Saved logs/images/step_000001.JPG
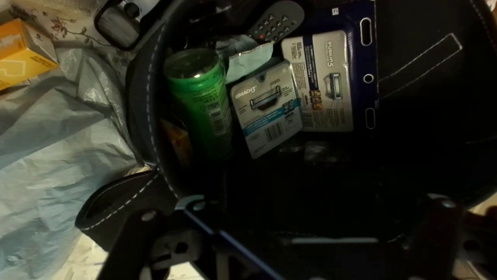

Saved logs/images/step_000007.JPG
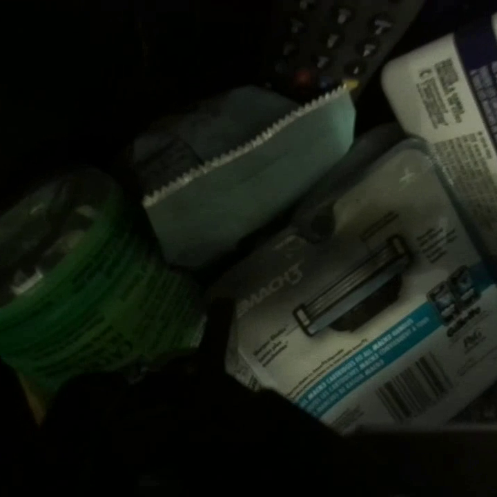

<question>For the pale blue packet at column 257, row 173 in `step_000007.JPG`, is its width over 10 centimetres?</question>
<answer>Nope.</answer>
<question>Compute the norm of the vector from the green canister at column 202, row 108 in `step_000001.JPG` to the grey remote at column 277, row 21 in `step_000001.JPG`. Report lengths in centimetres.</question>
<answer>14.5 centimetres.</answer>
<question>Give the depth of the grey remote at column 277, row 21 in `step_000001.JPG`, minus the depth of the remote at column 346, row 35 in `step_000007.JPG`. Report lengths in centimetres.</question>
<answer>18.5 centimetres.</answer>
